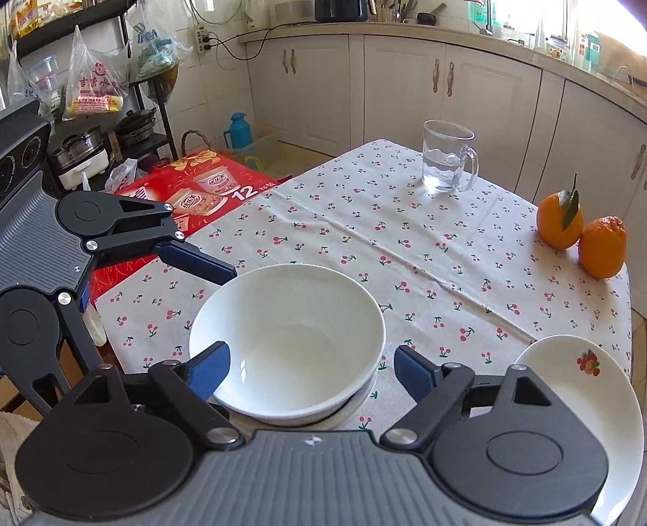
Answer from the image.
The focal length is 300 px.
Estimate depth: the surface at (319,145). 1.595 m
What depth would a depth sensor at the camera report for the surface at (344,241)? 0.355 m
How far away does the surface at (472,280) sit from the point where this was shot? 0.306 m
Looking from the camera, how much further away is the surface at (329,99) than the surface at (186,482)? 1.311 m
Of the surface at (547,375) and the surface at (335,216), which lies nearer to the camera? the surface at (547,375)
